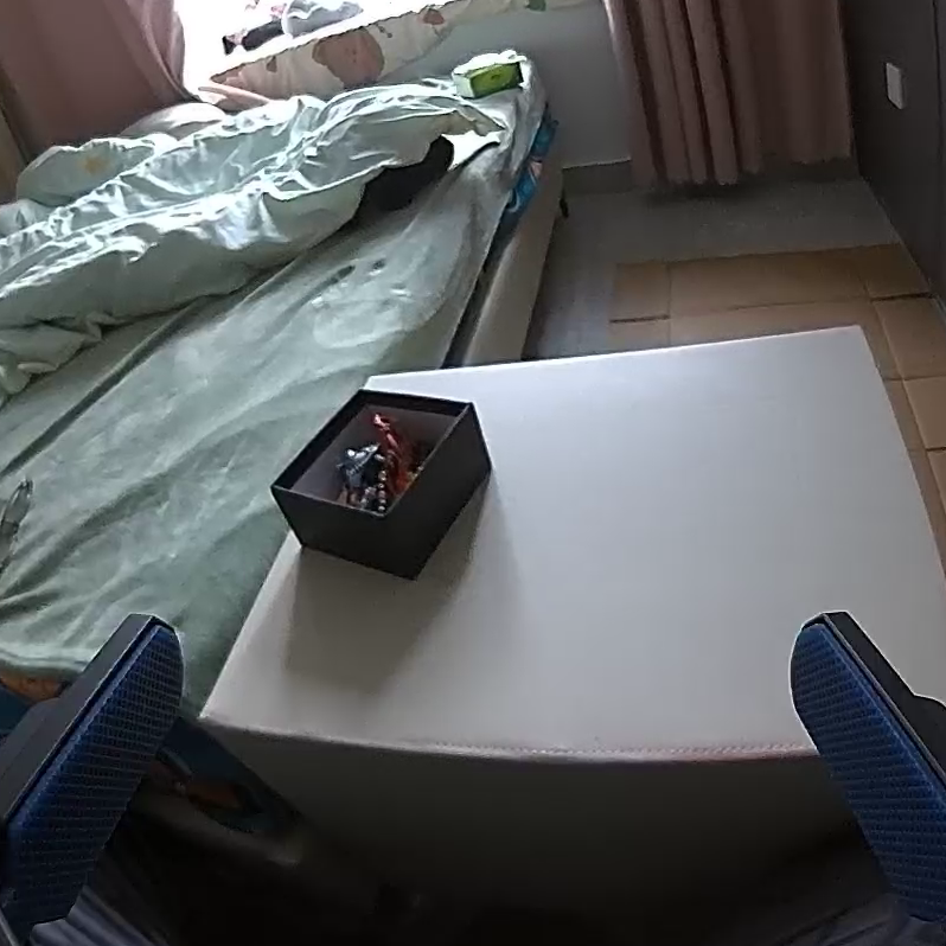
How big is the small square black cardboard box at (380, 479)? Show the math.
Physical size ≈ 13.2 cm
Edges: (329, 552), (438, 398)
Size in the image = sqrt((438 - 329)^2 + (552 - 398)^2) = 189 px
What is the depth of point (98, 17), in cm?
178.6
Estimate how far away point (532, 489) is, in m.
0.498
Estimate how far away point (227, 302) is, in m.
0.925
